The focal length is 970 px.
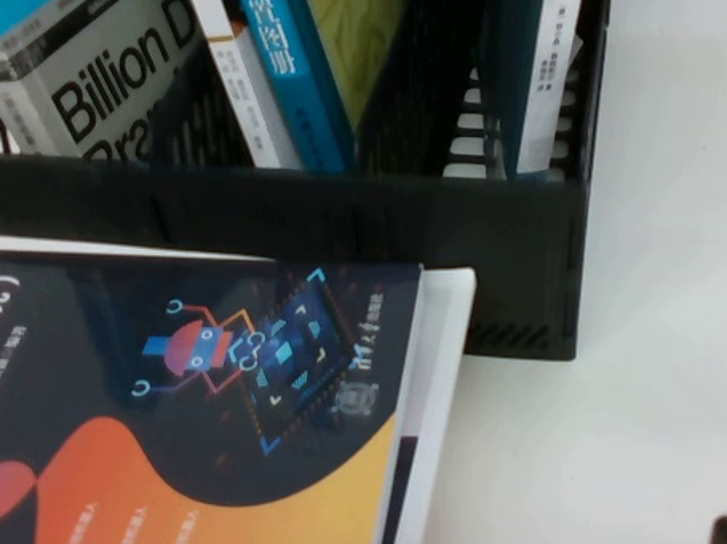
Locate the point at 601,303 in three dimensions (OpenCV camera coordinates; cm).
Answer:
(10.5, 1.4, 42.6)

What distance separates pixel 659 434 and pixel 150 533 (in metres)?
0.20

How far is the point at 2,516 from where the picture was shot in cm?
29.9

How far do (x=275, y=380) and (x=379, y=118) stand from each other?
0.381ft

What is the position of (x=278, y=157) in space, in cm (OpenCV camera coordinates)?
(-3.7, -5.1, 43.2)

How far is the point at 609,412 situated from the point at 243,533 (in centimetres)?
16.7

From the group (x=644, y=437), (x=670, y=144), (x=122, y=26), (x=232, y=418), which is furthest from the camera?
(x=670, y=144)

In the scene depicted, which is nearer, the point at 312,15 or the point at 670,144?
the point at 312,15

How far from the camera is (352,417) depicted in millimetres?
314

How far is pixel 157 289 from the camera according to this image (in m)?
0.37

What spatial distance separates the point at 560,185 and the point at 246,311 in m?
0.12

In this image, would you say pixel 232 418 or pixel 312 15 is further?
pixel 312 15

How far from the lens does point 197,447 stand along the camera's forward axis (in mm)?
311

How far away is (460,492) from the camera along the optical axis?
36.3 centimetres

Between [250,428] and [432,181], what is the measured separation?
11.1 centimetres

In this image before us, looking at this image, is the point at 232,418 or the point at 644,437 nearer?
the point at 232,418

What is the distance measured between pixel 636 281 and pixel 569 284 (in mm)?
76

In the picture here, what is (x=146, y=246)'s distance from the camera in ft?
1.34

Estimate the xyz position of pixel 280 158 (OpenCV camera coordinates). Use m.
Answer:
(-0.037, -0.050, 0.433)

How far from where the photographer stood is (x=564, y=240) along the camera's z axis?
1.168 ft

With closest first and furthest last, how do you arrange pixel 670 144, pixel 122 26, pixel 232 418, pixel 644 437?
pixel 232 418 → pixel 644 437 → pixel 122 26 → pixel 670 144

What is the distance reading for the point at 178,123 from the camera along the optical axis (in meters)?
0.41

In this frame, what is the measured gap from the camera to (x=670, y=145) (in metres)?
0.50
